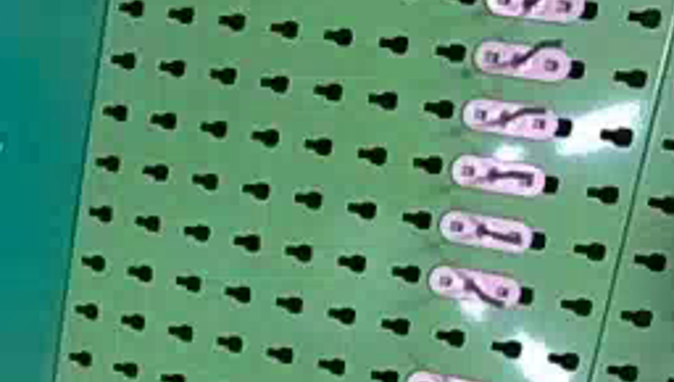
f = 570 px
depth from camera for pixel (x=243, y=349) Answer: 53.7 cm
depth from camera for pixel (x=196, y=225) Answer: 53.7 cm
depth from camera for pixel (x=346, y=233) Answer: 53.4 cm
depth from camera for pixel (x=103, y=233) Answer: 54.1 cm
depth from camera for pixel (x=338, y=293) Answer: 53.4 cm
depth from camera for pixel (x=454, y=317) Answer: 53.0 cm
